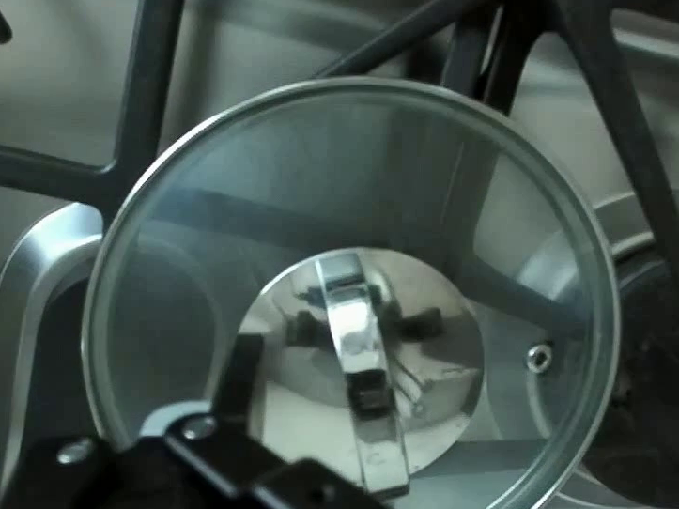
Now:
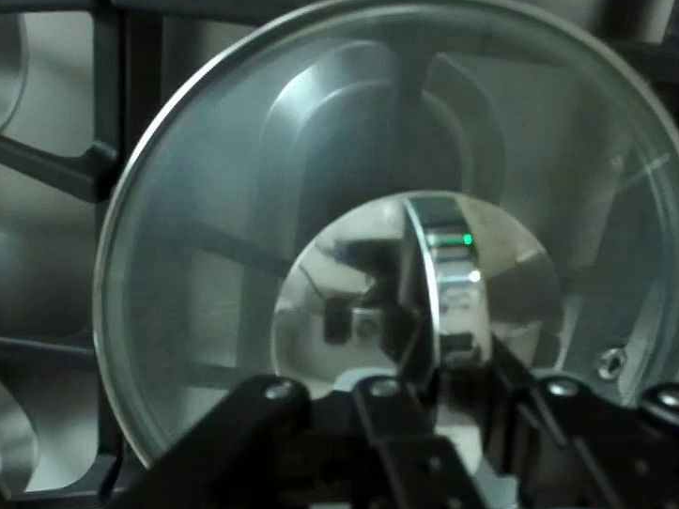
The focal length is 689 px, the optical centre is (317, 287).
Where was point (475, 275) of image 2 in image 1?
moved
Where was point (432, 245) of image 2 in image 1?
moved
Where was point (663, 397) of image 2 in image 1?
on the gripper
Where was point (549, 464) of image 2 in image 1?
on the gripper
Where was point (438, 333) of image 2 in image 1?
moved
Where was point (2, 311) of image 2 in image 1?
out of view
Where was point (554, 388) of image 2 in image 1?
on the gripper
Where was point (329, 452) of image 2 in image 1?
on the gripper
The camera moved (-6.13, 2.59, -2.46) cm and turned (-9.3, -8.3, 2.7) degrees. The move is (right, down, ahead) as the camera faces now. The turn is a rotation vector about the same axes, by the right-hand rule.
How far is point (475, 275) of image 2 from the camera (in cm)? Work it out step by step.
In image 1: it moved, so can't triangulate
Estimated depth ≈ 16.1 cm
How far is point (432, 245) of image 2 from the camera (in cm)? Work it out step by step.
In image 1: it moved, so can't triangulate
Estimated depth ≈ 16.5 cm
